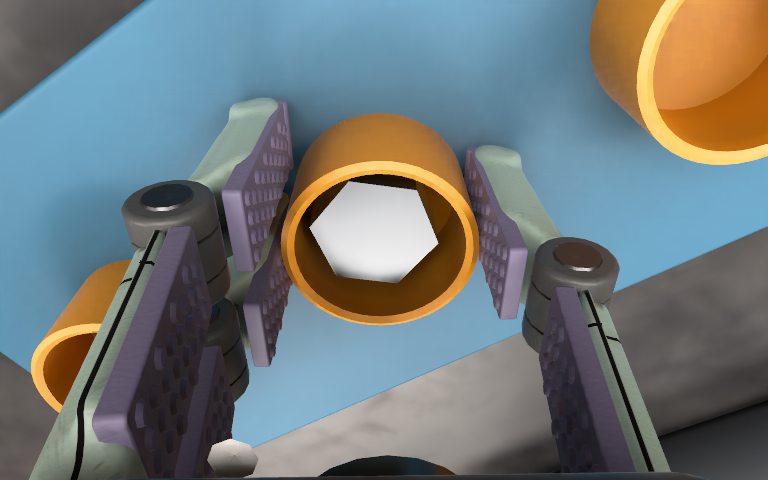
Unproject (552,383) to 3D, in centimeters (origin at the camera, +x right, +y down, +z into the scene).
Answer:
(2.8, 2.4, 9.2)

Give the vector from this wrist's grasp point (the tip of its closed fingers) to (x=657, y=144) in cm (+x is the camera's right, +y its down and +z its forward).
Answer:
(7.3, -1.8, 1.1)

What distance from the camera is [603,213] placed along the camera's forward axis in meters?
0.15

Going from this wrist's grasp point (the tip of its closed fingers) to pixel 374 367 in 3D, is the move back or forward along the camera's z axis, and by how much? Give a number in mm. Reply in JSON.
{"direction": "forward", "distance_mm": 55}

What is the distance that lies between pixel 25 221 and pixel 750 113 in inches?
7.40

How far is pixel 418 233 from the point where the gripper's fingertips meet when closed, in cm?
1.1

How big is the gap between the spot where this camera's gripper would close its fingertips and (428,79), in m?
0.03

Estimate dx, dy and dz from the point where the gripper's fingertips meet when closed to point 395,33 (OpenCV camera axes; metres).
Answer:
(0.004, -0.041, -0.005)

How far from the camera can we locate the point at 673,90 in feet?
0.43

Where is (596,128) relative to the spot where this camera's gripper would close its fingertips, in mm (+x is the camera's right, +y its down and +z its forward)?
(56, -22, 8)

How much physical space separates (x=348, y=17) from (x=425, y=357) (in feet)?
0.36

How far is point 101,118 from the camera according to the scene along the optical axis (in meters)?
0.14

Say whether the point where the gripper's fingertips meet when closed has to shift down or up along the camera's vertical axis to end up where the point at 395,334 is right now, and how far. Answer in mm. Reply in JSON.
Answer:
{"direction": "down", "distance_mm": 38}

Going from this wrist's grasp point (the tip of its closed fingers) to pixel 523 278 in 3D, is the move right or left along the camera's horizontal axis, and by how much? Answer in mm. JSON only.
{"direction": "right", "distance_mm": 28}

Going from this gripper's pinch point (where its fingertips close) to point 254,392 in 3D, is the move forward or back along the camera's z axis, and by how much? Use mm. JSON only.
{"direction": "forward", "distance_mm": 61}

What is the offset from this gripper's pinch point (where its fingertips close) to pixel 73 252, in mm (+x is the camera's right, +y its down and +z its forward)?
(-90, 11, 28)

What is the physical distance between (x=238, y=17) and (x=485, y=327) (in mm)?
117

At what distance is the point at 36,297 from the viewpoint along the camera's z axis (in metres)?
0.17

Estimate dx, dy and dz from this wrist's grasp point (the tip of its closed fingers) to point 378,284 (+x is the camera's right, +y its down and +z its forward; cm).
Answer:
(-0.1, 1.9, 1.6)

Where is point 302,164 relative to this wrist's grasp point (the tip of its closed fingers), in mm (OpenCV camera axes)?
(-20, -12, 5)
